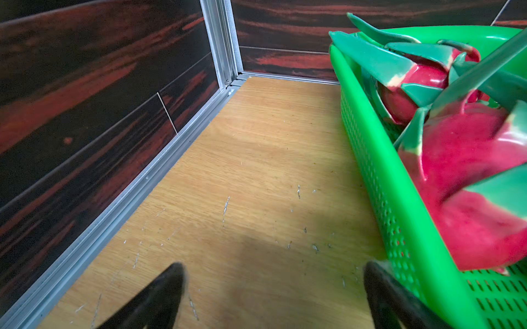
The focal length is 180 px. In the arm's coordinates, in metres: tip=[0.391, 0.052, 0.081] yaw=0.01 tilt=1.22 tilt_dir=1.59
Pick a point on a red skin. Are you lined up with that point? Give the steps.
Red skin: pixel (484, 235)
Where the gripper would land if lowered straight down: (272, 300)
Gap right in the picture ≈ 0.119 m
Gap up in the picture ≈ 0.015 m
Picture right, in the arm's axes = (cos(yaw), sin(yaw)) = (cos(0.01), sin(0.01)) = (1.000, 0.010)
Picture up, in the arm's axes = (-sin(yaw), cos(yaw)) = (-0.010, 1.000)
Move = gap right * picture right + gap up * picture up = 0.119 * (1.000, 0.010) + 0.015 * (-0.010, 1.000) = (0.119, 0.016) m
Goal = tip + move = (0.391, 0.052) + (0.119, 0.016) = (0.510, 0.068) m
Length of the move = sqrt(0.119^2 + 0.016^2) = 0.120 m
Lined up (within 0.02 m)? 0.120 >= 0.02, so no
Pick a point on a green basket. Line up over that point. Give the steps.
Green basket: pixel (443, 289)
Where the gripper would land if lowered straight down: (272, 300)
Gap right in the picture ≈ 0.064 m
Gap up in the picture ≈ -0.014 m (measured in the arm's xy plane; from this camera angle, the point appears above the landing spot)
Picture right, in the arm's axes = (cos(yaw), sin(yaw)) = (cos(0.01), sin(0.01)) = (1.000, 0.010)
Picture up, in the arm's axes = (-sin(yaw), cos(yaw)) = (-0.010, 1.000)
Move = gap right * picture right + gap up * picture up = 0.064 * (1.000, 0.010) + (-0.014) * (-0.010, 1.000) = (0.064, -0.013) m
Goal = tip + move = (0.391, 0.052) + (0.064, -0.013) = (0.455, 0.039) m
Length of the move = sqrt(0.064^2 + (-0.013)^2) = 0.065 m
Already lined up (within 0.02 m)? 0.065 >= 0.02, so no
